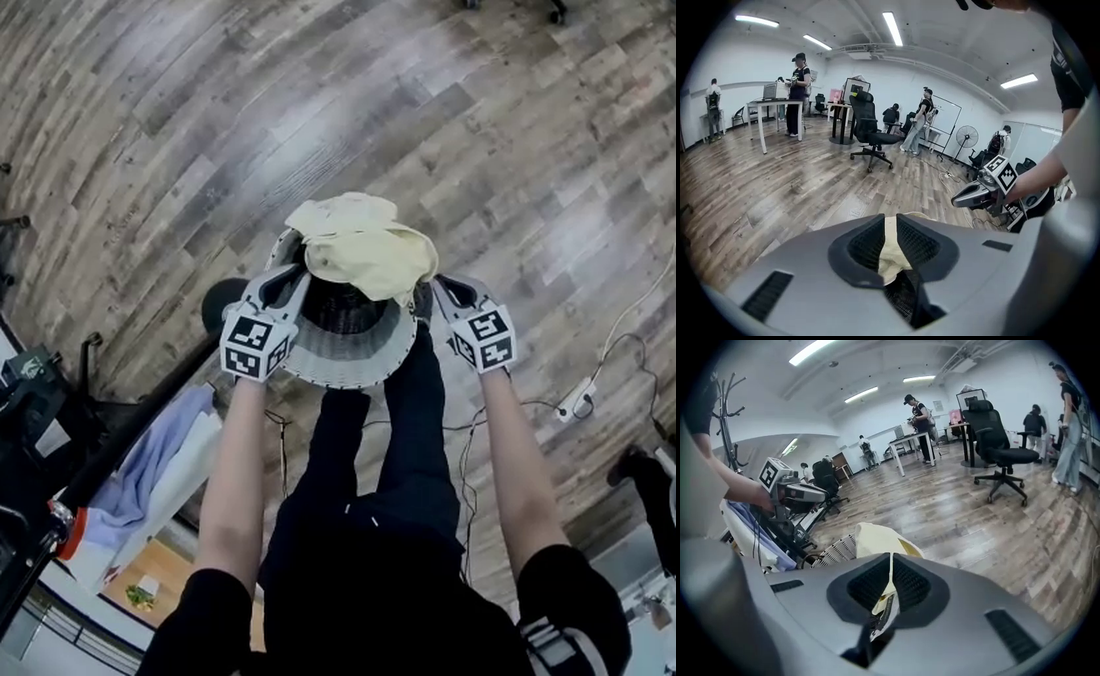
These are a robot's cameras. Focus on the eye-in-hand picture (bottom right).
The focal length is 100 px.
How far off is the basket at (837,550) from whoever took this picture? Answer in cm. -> 41.3 cm
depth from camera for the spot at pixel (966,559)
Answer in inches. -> 19.3 in
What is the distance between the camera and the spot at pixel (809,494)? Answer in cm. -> 19.9 cm
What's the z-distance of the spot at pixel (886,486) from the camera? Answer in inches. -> 75.4 in
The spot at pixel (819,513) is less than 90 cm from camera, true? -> no
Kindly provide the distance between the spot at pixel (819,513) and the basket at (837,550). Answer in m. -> 2.132 m
